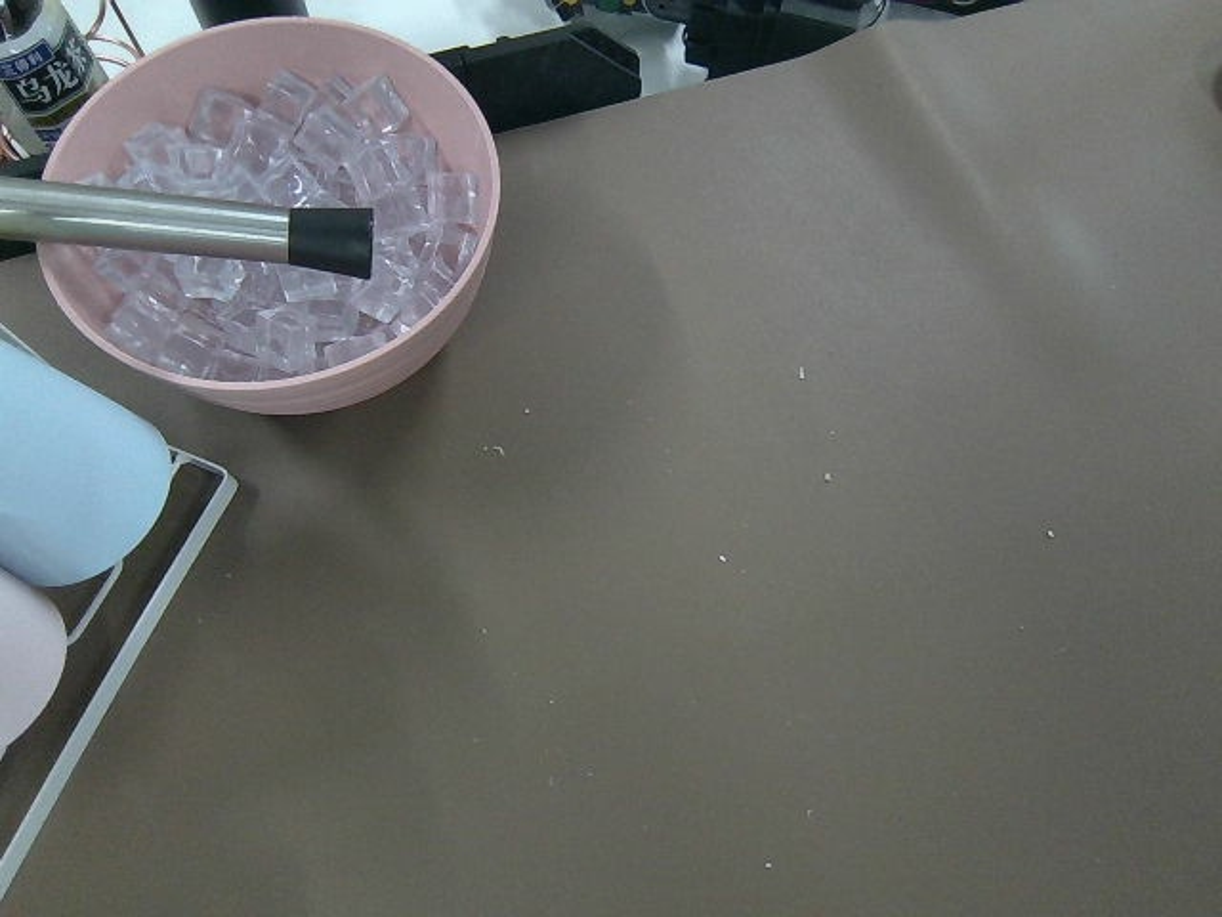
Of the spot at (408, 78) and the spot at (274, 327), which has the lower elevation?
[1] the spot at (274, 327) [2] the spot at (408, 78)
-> 1
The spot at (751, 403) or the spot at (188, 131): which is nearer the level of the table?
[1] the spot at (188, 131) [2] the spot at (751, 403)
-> 2
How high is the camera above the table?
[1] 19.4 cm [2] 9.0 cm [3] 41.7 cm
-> 3
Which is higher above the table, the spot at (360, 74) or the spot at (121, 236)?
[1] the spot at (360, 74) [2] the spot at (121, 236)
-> 2
